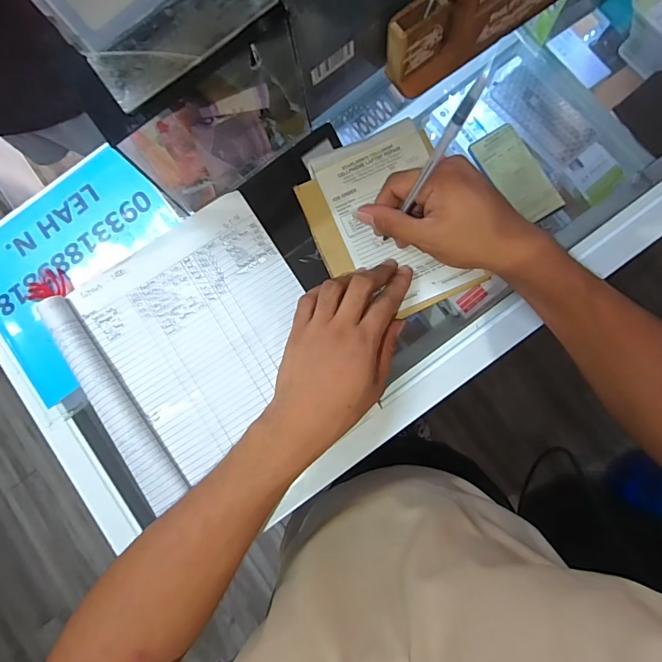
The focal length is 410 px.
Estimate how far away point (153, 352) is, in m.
0.360
